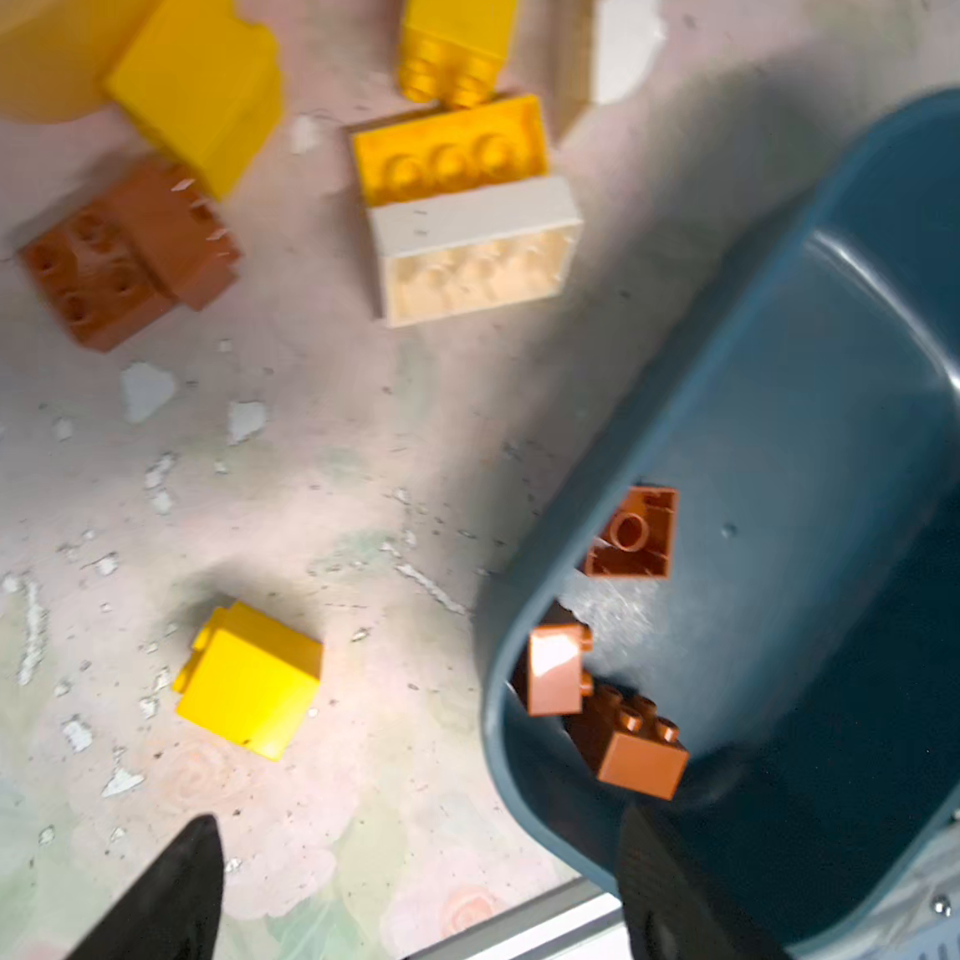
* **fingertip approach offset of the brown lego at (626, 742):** 8.0 cm.
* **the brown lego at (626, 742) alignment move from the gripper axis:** Right 7.4 cm / down 7.1 cm.
